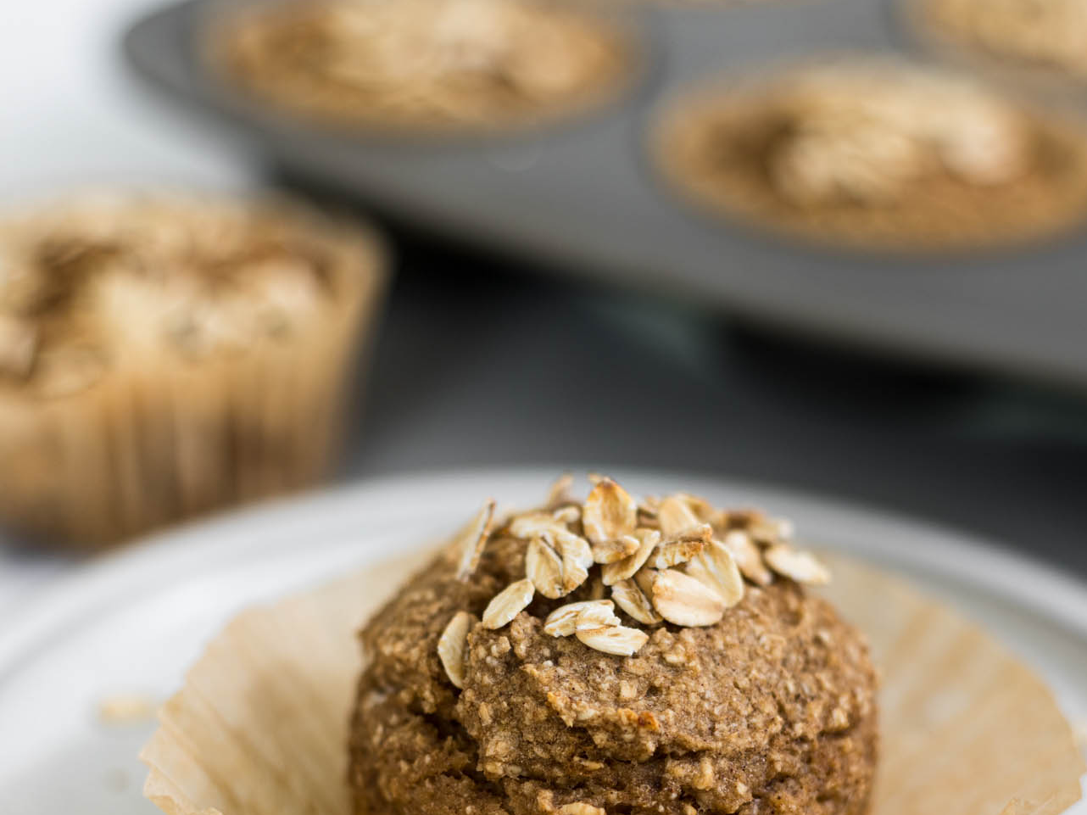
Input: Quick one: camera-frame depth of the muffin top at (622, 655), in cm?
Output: 31.1 cm
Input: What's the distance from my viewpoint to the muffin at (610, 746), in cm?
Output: 30.9 cm
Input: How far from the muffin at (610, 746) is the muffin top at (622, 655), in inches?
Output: 0.4 in
